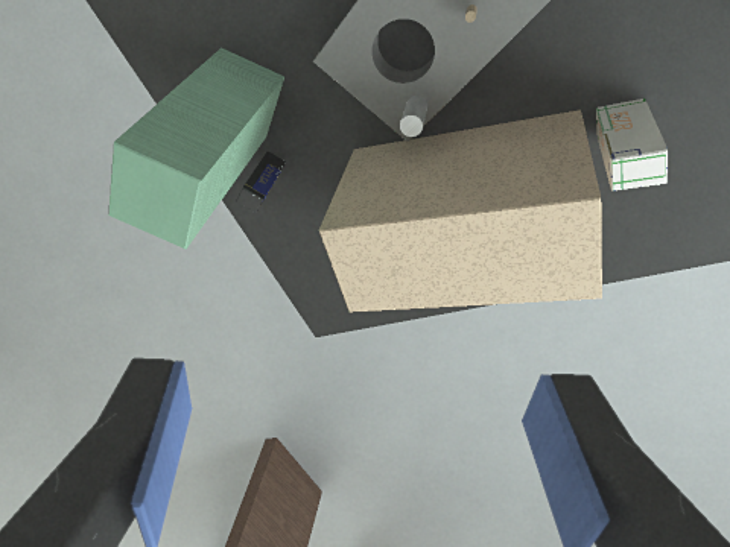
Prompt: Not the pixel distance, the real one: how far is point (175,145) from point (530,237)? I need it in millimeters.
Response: 193

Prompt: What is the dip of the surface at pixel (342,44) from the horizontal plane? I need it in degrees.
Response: 0

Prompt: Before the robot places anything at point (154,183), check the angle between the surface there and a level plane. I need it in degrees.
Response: 0

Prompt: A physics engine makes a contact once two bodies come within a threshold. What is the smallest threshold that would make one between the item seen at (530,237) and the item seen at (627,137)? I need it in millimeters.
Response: 8

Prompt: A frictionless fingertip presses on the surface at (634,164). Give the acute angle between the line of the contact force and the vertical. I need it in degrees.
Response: 1

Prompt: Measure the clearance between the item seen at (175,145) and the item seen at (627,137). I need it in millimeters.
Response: 201

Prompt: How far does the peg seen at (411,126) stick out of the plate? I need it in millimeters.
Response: 29

